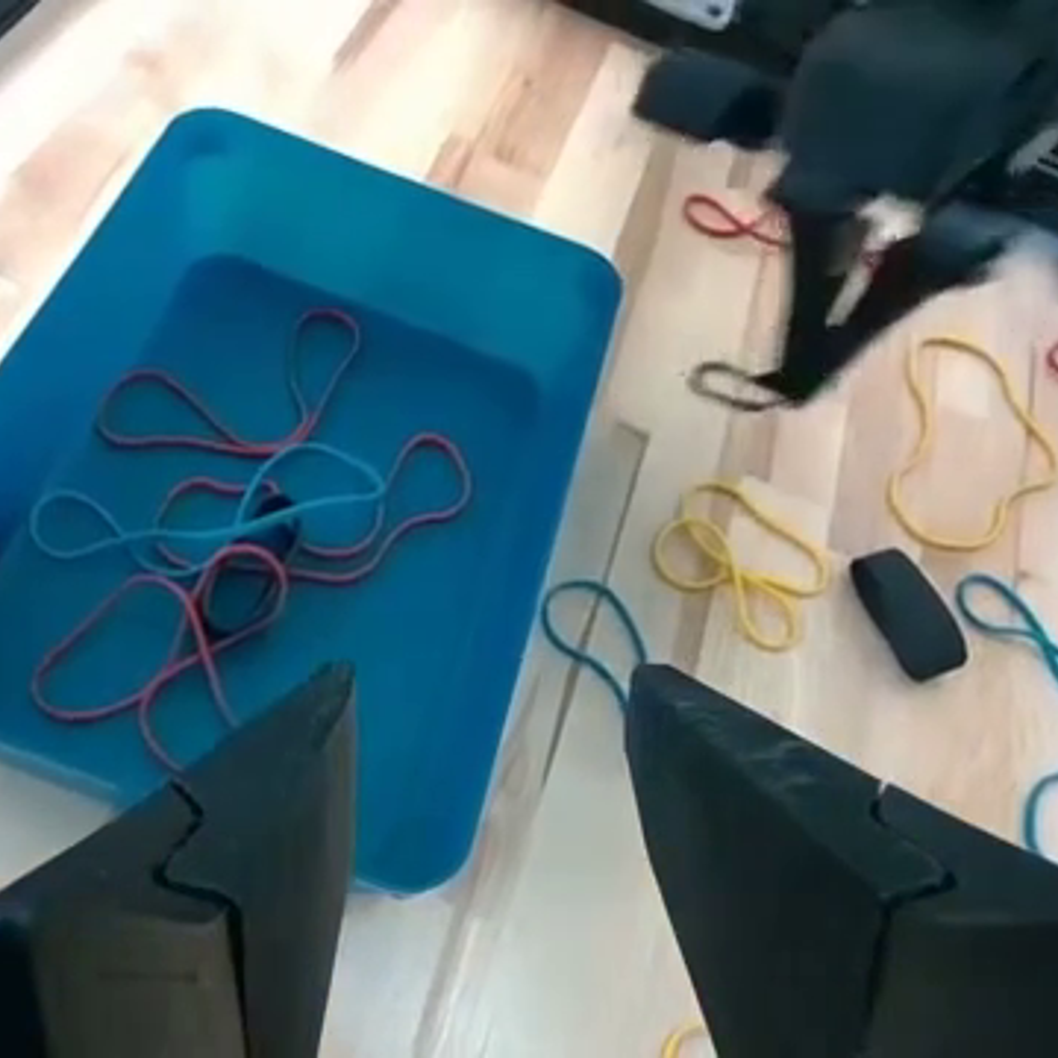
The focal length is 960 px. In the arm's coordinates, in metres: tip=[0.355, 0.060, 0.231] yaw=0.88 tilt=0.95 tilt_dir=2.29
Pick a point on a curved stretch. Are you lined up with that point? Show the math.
Curved stretch: pixel (257, 542)
Going straight down, the gripper lands at: (297, 990)
Error right in the image ≈ -0.026 m
Error up in the image ≈ 0.149 m
Image right, in the arm's axes = (cos(yaw), sin(yaw)) = (cos(0.88), sin(0.88)) = (0.637, 0.771)
Image up, in the arm's axes = (-sin(yaw), cos(yaw)) = (-0.771, 0.637)
Move = error right × image right + error up × image up = -0.026 × (0.637, 0.771) + 0.149 × (-0.771, 0.637) = (-0.131, 0.075) m
Target = tip + move = (0.355, 0.060) + (-0.131, 0.075) = (0.224, 0.135) m
Distance to move = √((-0.131)² + 0.075²) = 0.151 m
Lined up (within 0.02 m)? 0.151 ≥ 0.02, so no
